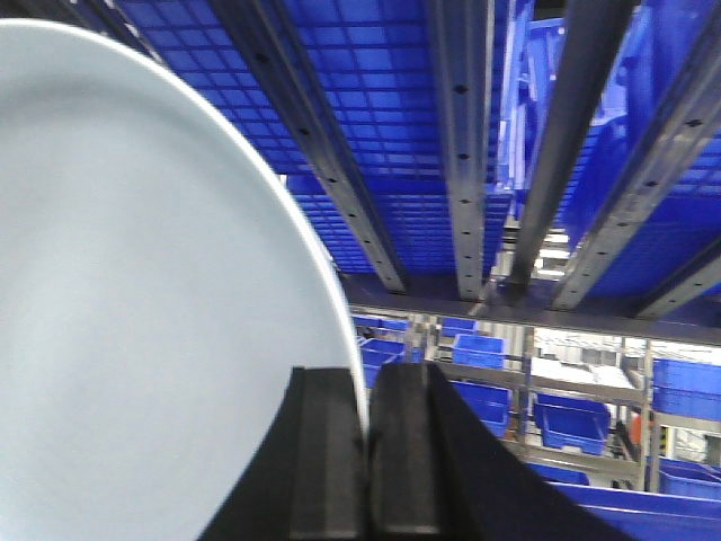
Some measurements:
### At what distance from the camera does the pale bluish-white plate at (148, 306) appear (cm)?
16.0 cm.

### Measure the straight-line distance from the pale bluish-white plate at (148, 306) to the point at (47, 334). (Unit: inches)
1.4 in.

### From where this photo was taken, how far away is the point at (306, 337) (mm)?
134 mm.

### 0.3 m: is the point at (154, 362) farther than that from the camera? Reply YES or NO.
NO.

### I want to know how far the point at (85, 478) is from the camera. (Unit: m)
0.164 m.

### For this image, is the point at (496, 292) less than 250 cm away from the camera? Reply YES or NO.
YES.

